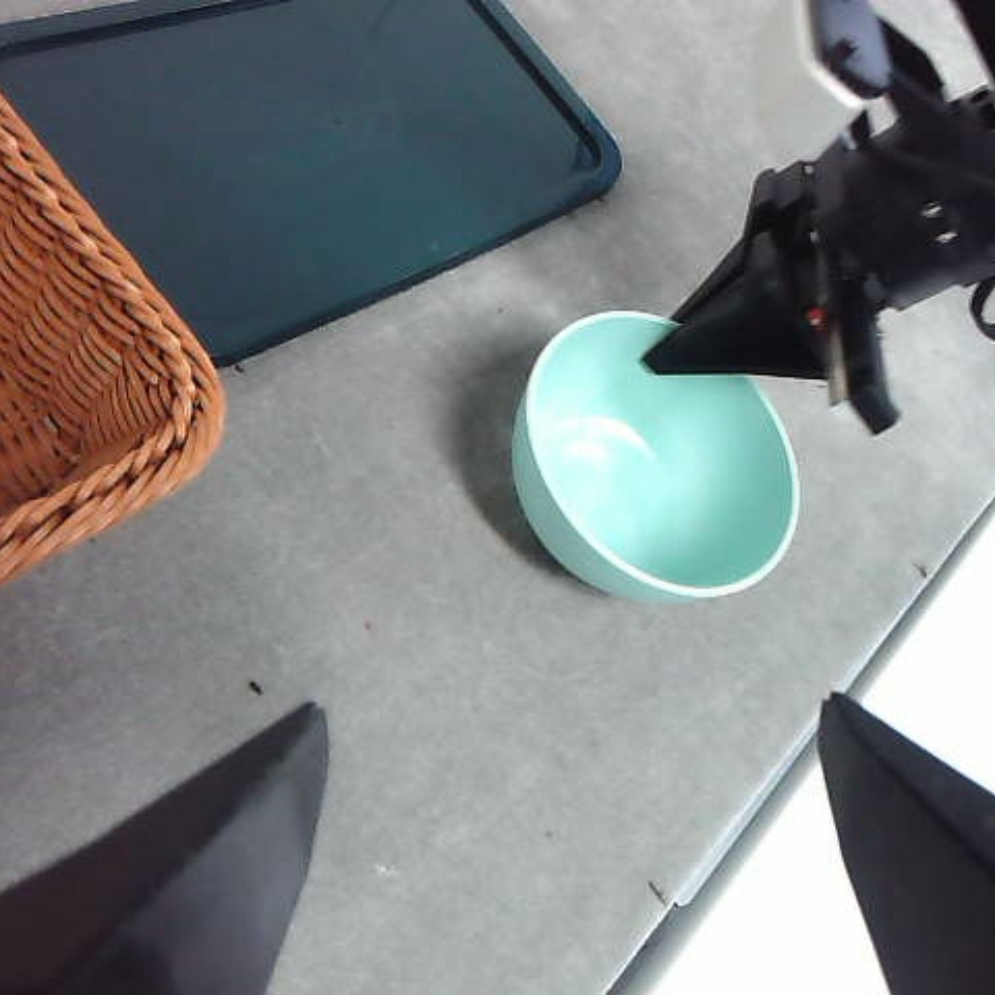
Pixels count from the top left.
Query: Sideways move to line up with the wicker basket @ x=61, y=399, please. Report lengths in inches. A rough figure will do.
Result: 7 in to the left
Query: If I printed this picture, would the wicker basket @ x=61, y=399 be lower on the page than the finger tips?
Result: no
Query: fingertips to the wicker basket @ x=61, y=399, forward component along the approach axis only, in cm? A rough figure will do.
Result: 19 cm
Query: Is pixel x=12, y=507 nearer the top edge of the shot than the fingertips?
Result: yes
